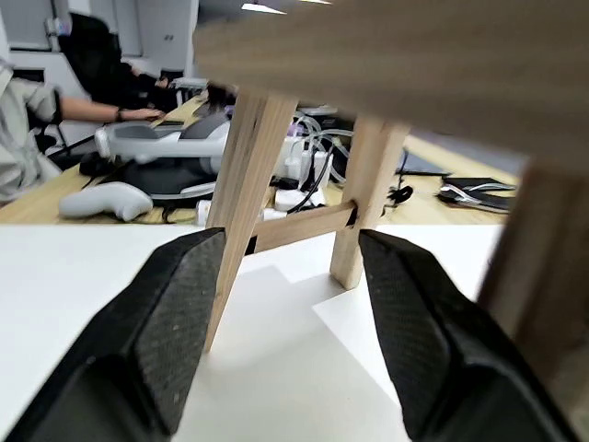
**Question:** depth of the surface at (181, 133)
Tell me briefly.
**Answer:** Around 19.1 in.

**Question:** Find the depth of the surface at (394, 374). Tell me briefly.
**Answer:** Close to 2.9 in.

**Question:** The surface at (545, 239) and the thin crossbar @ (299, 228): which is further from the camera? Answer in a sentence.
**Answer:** The thin crossbar @ (299, 228) is the more distant one.

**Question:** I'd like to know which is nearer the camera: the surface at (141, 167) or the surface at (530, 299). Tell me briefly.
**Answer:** The surface at (530, 299).

